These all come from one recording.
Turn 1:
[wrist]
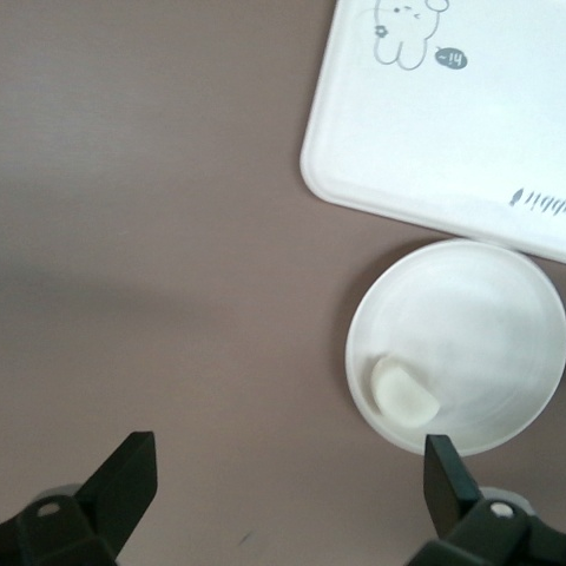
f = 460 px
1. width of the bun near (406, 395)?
About 4.5 cm across.
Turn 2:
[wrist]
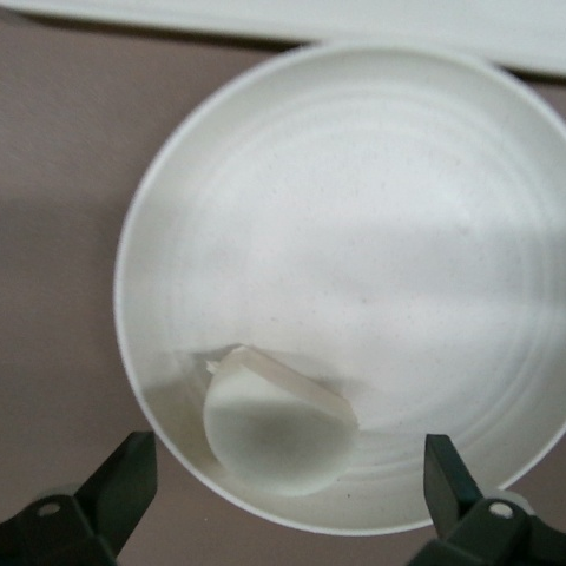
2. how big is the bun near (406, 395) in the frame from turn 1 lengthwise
Roughly 7.3 cm.
